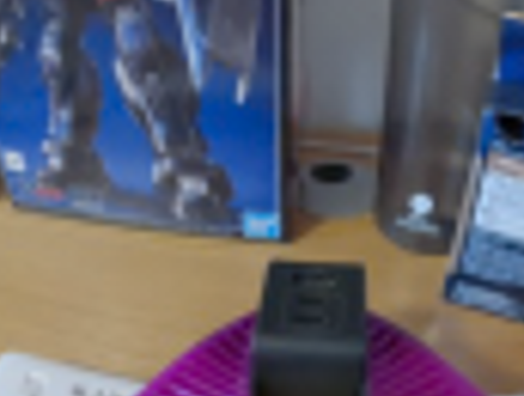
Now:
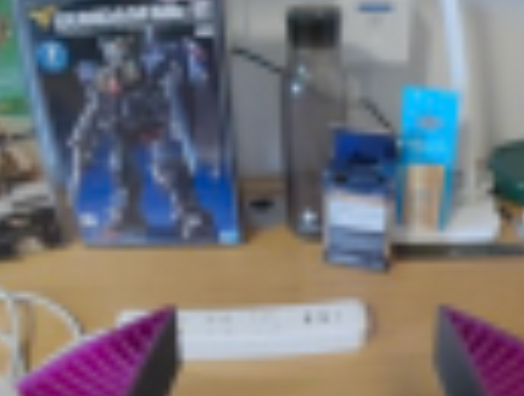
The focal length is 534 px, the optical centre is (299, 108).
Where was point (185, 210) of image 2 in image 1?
[179, 163]
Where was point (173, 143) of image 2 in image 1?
[161, 12]
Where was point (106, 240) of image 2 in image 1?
[43, 201]
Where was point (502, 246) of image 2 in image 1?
out of view
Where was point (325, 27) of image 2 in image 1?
out of view
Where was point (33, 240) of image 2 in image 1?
out of view
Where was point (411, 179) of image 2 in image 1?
out of view
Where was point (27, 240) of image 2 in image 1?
out of view
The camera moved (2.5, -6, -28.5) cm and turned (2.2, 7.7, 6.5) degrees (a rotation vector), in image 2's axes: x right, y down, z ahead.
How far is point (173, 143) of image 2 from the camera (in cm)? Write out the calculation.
In image 1: (161, 12)
Lens distortion: small
Corrected for the turn = (161, 12) rotated by (-2.2, -7.7, -6.5) degrees = (73, 50)
Parallax in x = 73 - 173 = -100 px
Pixels from centre = 73 - 299 = -226 px
Depth = (focal length × move right - pixels from centre × move ahead) / parallax = (534 × 2.5 - (-226) × (-28.5)) / (-100) = (1335 - 6441) / (-100) = -5106 / (-100) = 51.1 cm
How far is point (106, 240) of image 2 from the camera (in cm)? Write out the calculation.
In image 1: (43, 201)
Lens distortion: too large to triangulate
Depth by eye ≈ 57.0 cm
